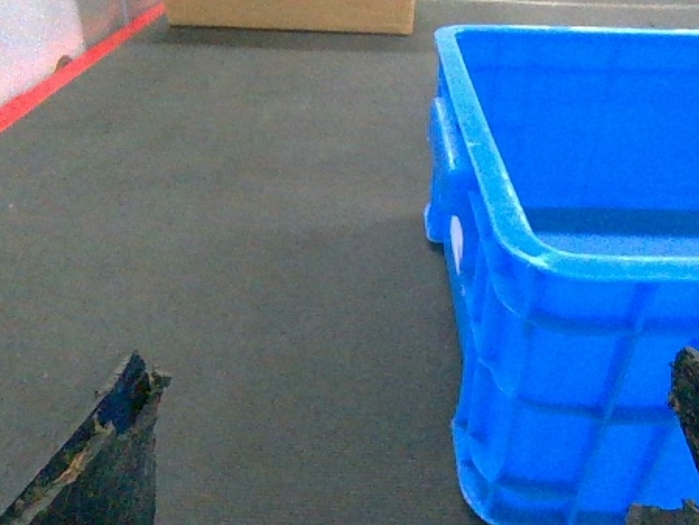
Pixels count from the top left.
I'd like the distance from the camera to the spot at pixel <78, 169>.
Somewhere near 658 mm.
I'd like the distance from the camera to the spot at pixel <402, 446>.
Somewhere near 358 mm.
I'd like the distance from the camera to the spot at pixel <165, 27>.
Somewhere near 1154 mm.
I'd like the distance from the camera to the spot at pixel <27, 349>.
Somewhere near 425 mm.
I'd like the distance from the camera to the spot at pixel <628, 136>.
Somewhere near 515 mm.
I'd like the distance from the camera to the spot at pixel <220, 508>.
Somewhere near 326 mm.
